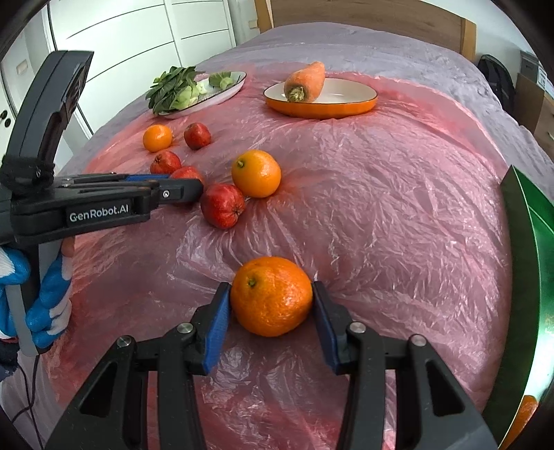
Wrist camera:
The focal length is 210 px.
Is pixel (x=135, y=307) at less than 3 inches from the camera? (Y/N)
N.
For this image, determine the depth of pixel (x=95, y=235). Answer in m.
0.16 meters from the camera.
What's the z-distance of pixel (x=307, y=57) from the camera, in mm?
Roughly 457 millimeters.
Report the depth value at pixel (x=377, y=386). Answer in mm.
I'd estimate 45 millimeters.
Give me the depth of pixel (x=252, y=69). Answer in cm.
I'd say 38 centimeters.
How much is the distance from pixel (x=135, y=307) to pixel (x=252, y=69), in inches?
I'd say 20 inches.
